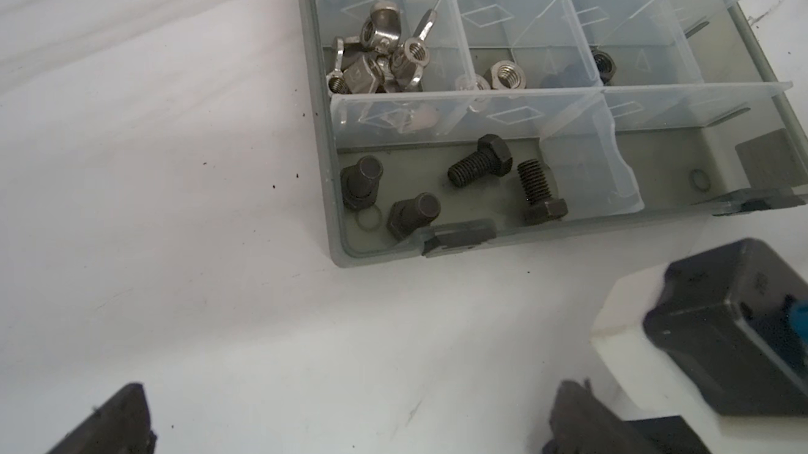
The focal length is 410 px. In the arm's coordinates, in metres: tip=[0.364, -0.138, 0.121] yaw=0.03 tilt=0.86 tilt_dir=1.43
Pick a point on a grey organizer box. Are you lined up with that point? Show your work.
Grey organizer box: at (674, 142)
Spot straight below the gripper: (302, 378)
Error right in the picture: about 0.257 m
Error up in the picture: about 0.138 m
Picture right, in the arm's axes = (cos(yaw), sin(yaw)) = (cos(0.03), sin(0.03)) = (1.000, 0.030)
Picture up, in the arm's axes = (-sin(yaw), cos(yaw)) = (-0.030, 1.000)
Move = error right * picture right + error up * picture up = 0.257 * (1.000, 0.030) + 0.138 * (-0.030, 1.000) = (0.253, 0.146) m
Target = tip + move = (0.364, -0.138) + (0.253, 0.146) = (0.617, 0.008) m
Length of the move = sqrt(0.253^2 + 0.146^2) = 0.292 m
Lined up (within 0.02 m)? 0.292 >= 0.02, so no
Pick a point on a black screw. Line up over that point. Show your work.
Black screw: at (491, 159)
Spot straight below the gripper: (302, 378)
Error right in the picture: about 0.101 m
Error up in the picture: about 0.105 m
Picture right, in the arm's axes = (cos(yaw), sin(yaw)) = (cos(0.03), sin(0.03)) = (1.000, 0.030)
Picture up, in the arm's axes = (-sin(yaw), cos(yaw)) = (-0.030, 1.000)
Move = error right * picture right + error up * picture up = 0.101 * (1.000, 0.030) + 0.105 * (-0.030, 1.000) = (0.098, 0.108) m
Target = tip + move = (0.364, -0.138) + (0.098, 0.108) = (0.462, -0.030) m
Length of the move = sqrt(0.098^2 + 0.108^2) = 0.146 m
Lined up before the move (within 0.02 m)? 0.146 >= 0.02, so no
